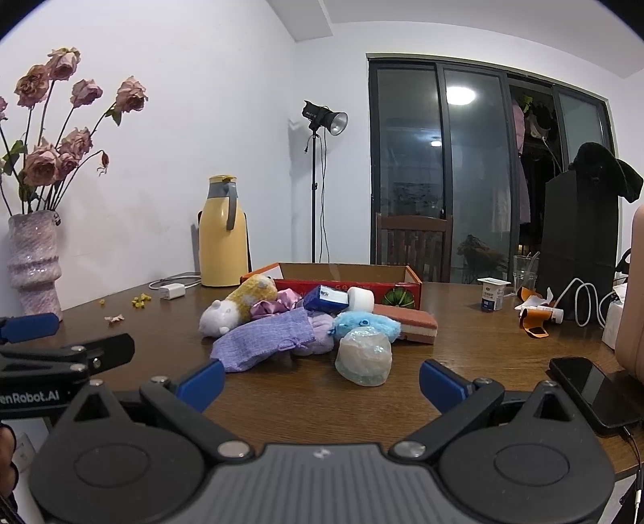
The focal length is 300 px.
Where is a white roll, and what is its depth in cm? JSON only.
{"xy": [361, 299], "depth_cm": 42.7}
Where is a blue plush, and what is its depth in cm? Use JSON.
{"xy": [345, 321], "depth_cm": 36.3}
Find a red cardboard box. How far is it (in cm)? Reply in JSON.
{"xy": [394, 284], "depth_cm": 49.4}
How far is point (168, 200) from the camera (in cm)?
93.8
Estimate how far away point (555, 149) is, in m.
2.059
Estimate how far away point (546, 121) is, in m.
2.030
